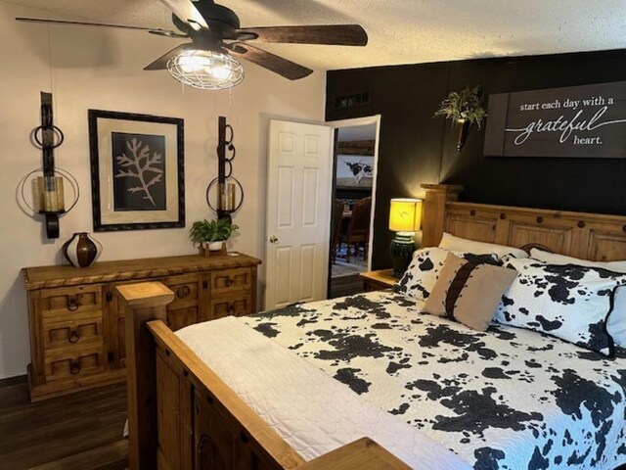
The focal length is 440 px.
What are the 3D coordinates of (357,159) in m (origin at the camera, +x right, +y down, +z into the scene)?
(0.97, -1.66, 9.62)

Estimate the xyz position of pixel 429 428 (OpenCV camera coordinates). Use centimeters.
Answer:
(38, 63, 143)

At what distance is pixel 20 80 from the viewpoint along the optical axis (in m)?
3.00

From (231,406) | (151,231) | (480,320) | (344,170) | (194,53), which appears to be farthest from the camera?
(344,170)

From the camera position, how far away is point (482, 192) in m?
3.33

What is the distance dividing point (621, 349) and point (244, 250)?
304 centimetres

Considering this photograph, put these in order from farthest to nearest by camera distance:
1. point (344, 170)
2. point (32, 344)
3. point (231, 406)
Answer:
point (344, 170) → point (32, 344) → point (231, 406)

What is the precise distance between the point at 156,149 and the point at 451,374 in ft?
9.43

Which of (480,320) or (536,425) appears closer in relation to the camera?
(536,425)

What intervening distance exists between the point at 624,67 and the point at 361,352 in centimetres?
230

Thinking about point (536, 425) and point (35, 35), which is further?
point (35, 35)

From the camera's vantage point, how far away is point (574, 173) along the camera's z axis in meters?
2.83

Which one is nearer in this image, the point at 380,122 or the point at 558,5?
the point at 558,5

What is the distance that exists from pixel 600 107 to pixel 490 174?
81 centimetres

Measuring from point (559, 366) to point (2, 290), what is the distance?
346 cm

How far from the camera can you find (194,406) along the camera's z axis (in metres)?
1.64

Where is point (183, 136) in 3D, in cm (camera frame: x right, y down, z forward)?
(-110, -83, 373)

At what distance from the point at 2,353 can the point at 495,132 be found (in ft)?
12.7

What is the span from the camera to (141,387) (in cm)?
200

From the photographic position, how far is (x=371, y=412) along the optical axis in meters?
1.47

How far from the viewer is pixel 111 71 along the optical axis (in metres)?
3.35

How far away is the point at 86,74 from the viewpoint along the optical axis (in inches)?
128

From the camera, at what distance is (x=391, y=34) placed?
9.80 feet
